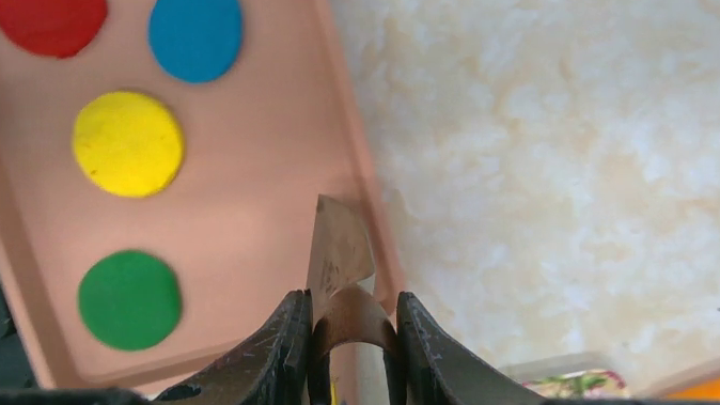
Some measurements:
**Question:** In photo terms, if a rope tied to the red disc at [49, 14] is pulled leftwards, does the red disc at [49, 14] move toward the centre or away from the centre?
**Answer:** away from the centre

**Question:** When adding a border on one side to centre the yellow disc at [127, 143], which side is left without a border, left or right?
**Answer:** right

**Question:** Which would survive longer if the image were gradually cropped from the right: the blue disc at [197, 29] or the red disc at [49, 14]?
**Answer:** the red disc

**Question:** When adding a border on one side to centre the green disc at [128, 297], which side gets the border, left or right?
**Answer:** left

